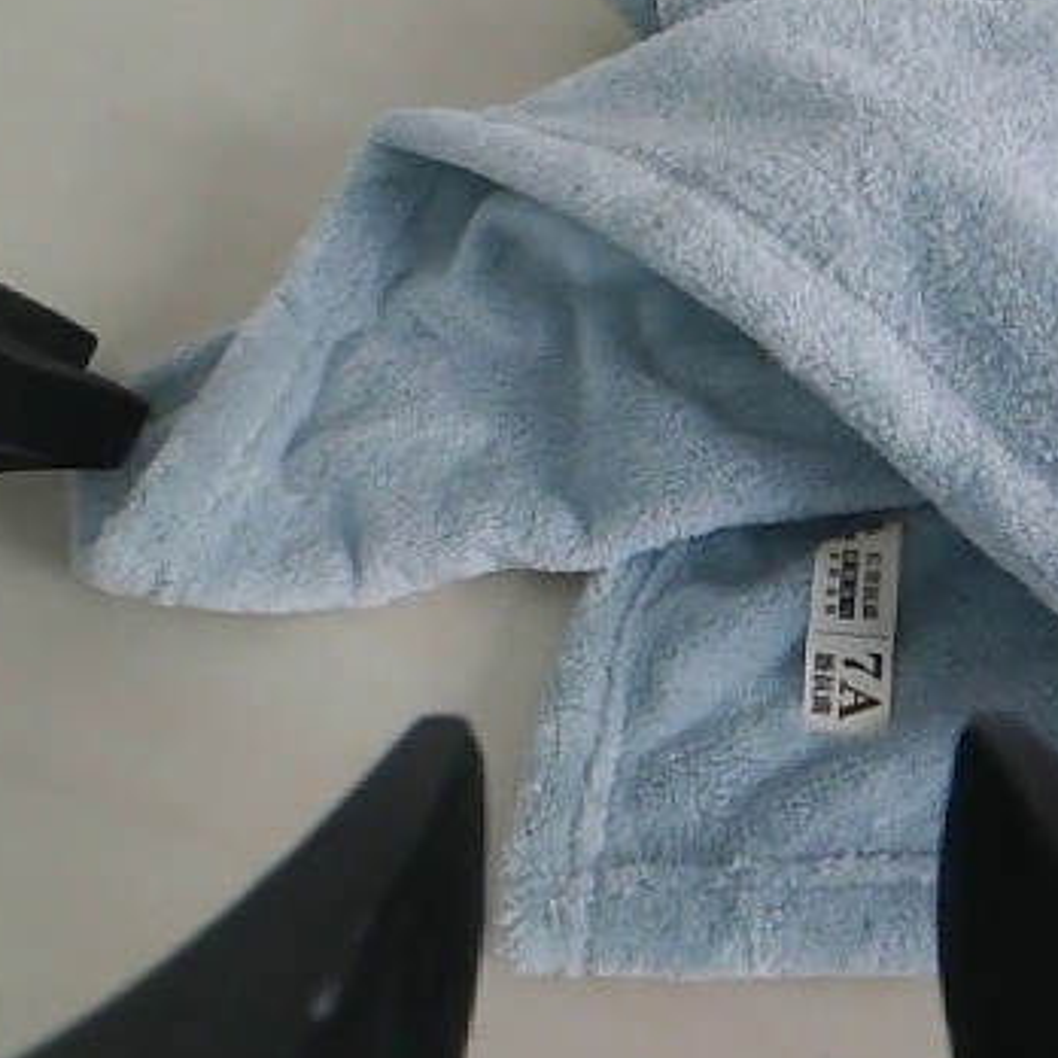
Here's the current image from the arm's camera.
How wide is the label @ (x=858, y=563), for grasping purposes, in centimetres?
2.1 centimetres
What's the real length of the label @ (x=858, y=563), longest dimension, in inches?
1.9 inches
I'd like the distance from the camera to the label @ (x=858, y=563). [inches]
14.3 inches
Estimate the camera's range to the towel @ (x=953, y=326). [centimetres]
34.0 centimetres
